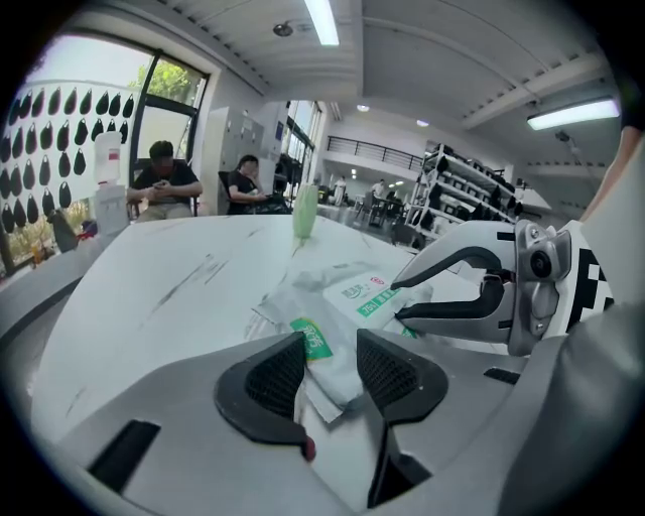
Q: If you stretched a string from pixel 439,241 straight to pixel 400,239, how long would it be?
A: 2.29 m
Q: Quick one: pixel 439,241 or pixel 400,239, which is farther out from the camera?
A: Pixel 400,239
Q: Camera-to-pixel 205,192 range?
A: 1.75 m
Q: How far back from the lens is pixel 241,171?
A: 1.61 m
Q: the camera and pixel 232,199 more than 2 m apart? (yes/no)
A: No
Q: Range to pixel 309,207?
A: 0.34 m
